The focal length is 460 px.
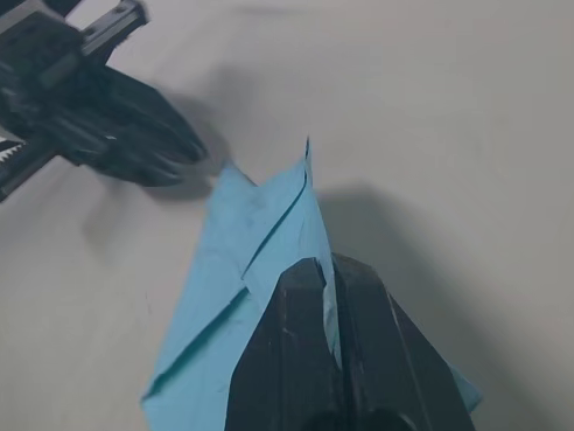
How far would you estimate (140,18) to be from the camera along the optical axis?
20.2 centimetres

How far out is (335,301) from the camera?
0.246 feet

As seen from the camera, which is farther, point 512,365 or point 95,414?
point 95,414

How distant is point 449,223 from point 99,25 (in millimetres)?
169

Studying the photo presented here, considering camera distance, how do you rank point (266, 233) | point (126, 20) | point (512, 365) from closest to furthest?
point (512, 365), point (266, 233), point (126, 20)

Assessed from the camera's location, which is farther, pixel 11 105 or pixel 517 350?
pixel 11 105

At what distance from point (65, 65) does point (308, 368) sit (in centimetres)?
17.5

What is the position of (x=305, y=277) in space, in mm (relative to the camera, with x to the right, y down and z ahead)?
(3, 11, 81)

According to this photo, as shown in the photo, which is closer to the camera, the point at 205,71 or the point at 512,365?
the point at 512,365

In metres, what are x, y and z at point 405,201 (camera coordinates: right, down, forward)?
(0.033, -0.004, 0.129)

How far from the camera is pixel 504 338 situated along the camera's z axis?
0.326ft

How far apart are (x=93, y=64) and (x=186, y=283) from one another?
10.6 centimetres

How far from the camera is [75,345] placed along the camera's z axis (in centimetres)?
18.1

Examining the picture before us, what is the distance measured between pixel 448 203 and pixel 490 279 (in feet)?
0.078

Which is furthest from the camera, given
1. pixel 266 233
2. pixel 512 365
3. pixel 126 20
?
pixel 126 20

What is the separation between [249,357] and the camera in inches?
2.60

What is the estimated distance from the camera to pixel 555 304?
97 millimetres

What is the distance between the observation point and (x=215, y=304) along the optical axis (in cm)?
14.3

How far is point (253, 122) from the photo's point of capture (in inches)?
7.56

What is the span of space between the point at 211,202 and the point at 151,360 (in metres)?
0.061

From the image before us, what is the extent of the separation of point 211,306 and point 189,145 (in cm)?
7.5

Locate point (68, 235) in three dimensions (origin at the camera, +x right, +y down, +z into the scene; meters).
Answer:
(-0.110, 0.010, 0.228)

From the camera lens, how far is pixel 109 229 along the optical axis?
0.211 m
